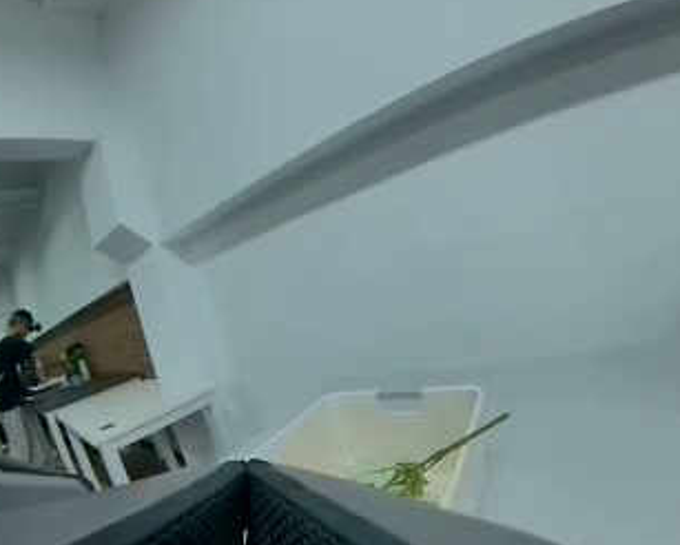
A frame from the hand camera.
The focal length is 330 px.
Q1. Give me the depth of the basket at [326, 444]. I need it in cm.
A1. 51.0

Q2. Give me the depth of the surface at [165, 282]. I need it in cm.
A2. 143.8

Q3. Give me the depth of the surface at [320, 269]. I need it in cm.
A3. 121.8

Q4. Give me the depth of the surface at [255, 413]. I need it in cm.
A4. 148.6

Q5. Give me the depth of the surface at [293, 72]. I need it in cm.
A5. 100.1

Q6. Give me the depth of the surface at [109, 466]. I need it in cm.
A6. 83.9

